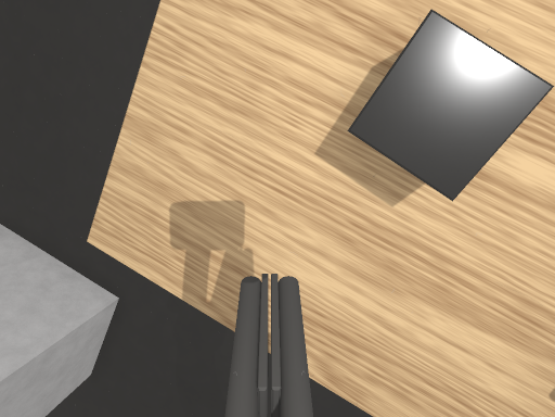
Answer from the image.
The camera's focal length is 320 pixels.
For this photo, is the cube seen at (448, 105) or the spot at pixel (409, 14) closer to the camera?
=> the cube seen at (448, 105)
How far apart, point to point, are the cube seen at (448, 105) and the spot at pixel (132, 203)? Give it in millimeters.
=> 231 mm
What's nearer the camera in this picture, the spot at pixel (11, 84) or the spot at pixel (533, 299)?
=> the spot at pixel (533, 299)
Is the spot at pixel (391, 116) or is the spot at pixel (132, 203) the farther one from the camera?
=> the spot at pixel (132, 203)
